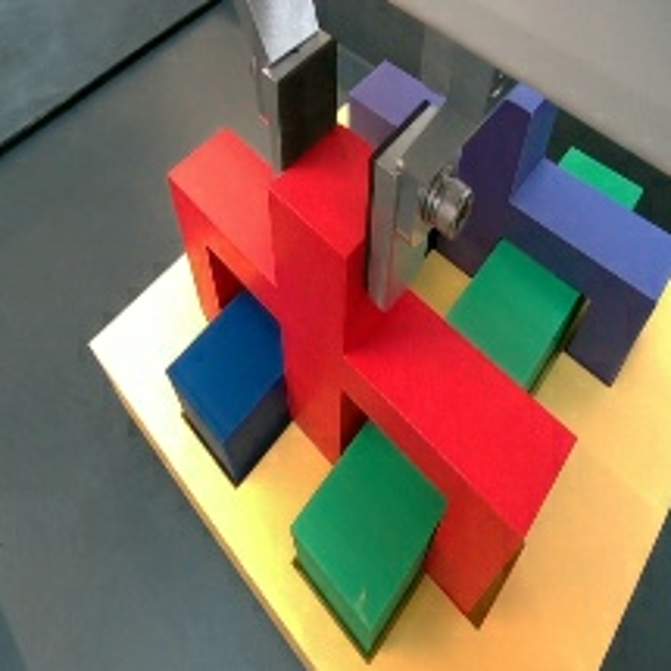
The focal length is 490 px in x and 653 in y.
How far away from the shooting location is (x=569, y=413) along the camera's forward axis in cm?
21.2

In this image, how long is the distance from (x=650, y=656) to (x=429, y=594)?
0.117 metres

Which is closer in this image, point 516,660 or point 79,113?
point 516,660

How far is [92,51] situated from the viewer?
415mm

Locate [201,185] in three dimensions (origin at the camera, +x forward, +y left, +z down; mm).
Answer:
(181, 50, -42)

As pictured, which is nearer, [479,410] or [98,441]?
[479,410]

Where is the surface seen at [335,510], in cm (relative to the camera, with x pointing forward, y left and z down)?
(16.5, 0.0, 4.4)

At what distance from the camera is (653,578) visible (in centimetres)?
23.3

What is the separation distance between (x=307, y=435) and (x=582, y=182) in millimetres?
144

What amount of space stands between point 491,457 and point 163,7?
1.473ft

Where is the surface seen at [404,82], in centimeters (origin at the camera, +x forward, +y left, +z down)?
(25.1, -3.5, -9.8)

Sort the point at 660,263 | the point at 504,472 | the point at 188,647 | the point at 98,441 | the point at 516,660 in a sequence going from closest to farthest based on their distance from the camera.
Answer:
1. the point at 504,472
2. the point at 516,660
3. the point at 660,263
4. the point at 188,647
5. the point at 98,441

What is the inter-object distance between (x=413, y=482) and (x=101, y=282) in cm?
24.8

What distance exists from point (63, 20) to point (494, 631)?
1.516 ft

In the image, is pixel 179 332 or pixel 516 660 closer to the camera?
pixel 516 660

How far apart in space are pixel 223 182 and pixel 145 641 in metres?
0.165

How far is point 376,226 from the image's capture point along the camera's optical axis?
12.4 centimetres

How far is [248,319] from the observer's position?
0.663 ft

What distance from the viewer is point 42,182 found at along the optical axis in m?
0.367

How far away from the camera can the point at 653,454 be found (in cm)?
20.2

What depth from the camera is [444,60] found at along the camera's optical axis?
10.8 centimetres

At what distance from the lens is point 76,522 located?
0.251m

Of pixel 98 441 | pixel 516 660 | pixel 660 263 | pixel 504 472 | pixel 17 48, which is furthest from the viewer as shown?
pixel 17 48
